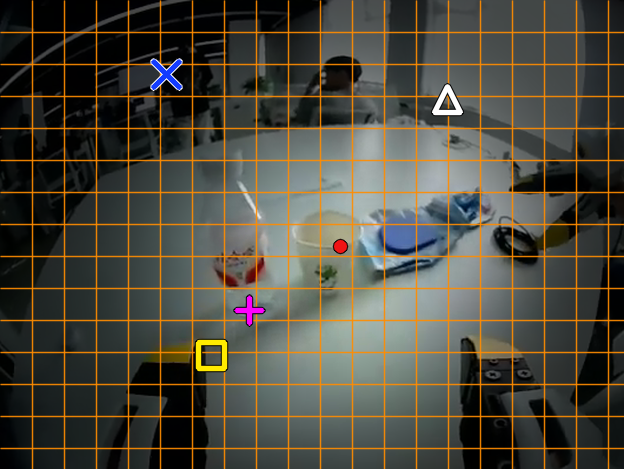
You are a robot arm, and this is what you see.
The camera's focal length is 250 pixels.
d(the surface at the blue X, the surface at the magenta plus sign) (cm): 275.5
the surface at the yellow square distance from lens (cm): 22.1
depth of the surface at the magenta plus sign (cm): 24.9
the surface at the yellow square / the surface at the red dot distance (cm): 17.4
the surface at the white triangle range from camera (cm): 208.0
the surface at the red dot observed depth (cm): 23.6
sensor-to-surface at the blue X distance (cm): 185.1
